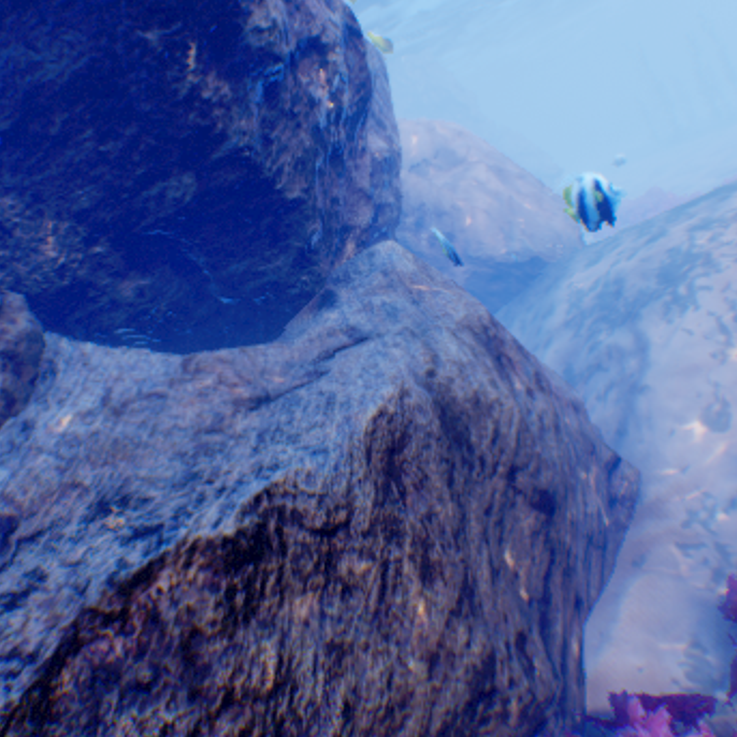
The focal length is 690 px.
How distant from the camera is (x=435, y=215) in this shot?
47.3 feet

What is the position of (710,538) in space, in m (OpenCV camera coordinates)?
(3.20, 1.51, 6.99)

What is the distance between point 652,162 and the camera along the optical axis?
43092mm

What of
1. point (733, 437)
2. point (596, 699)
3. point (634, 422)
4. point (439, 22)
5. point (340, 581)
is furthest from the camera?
point (439, 22)

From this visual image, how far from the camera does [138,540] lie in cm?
288

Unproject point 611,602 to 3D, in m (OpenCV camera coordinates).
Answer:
(2.18, 2.04, 6.79)

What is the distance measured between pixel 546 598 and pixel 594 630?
1.82 m

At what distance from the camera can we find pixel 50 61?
14.7 ft

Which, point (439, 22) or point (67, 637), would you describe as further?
point (439, 22)

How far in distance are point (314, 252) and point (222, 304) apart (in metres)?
1.13

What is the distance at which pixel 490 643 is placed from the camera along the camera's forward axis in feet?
12.7

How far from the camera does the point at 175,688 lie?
2567 mm

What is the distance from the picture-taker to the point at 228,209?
579 centimetres

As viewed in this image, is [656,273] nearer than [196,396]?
No

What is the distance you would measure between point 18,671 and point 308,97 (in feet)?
15.9

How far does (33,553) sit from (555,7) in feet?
179

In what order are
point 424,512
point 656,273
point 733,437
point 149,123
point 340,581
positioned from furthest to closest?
point 656,273
point 733,437
point 149,123
point 424,512
point 340,581

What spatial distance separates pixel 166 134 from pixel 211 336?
268 centimetres

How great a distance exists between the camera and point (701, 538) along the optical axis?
7.04 m

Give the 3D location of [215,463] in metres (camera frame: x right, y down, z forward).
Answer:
(-0.78, 0.45, 3.58)

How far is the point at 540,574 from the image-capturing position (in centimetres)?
496

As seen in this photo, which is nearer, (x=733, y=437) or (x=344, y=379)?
(x=344, y=379)

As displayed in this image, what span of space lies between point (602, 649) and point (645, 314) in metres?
5.08
